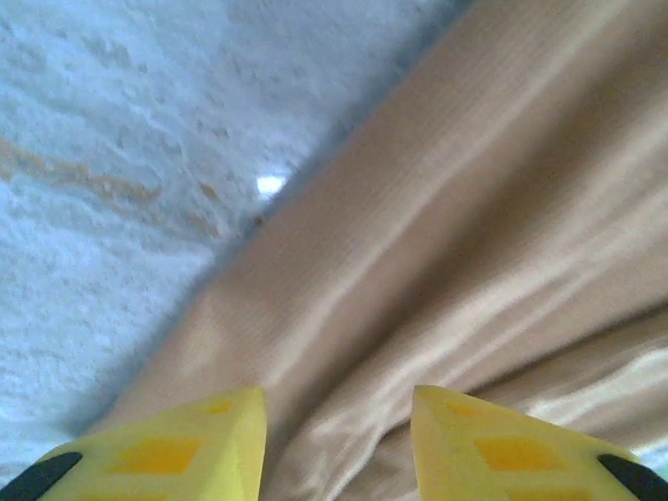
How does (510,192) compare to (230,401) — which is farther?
(510,192)

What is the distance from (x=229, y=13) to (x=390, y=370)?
0.097 metres

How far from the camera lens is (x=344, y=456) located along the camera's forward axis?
0.500ft

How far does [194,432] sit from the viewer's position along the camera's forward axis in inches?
2.80

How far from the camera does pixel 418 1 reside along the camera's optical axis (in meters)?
0.082

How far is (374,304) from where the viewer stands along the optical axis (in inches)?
4.76

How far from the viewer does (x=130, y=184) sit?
9.7cm

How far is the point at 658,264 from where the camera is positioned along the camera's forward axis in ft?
0.436

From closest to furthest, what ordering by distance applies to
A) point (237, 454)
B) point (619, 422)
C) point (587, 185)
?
point (237, 454)
point (587, 185)
point (619, 422)

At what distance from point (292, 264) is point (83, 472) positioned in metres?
0.062

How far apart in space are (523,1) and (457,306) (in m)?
0.069

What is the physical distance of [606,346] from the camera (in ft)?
0.490

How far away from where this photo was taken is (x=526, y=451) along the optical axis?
70mm

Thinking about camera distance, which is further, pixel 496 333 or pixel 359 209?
pixel 496 333

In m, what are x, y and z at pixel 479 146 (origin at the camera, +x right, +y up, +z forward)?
(0.032, 0.023, 0.097)

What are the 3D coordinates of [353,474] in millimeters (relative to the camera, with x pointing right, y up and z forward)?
(7, -80, 161)

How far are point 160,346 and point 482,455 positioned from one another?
93mm

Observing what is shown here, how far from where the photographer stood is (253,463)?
0.276ft

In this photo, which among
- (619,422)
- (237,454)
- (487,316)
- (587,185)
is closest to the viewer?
(237,454)

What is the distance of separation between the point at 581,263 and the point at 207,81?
0.341 ft

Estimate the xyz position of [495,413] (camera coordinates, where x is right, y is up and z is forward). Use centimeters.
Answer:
(2.7, -2.8, 7.6)

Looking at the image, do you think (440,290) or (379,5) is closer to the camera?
(379,5)
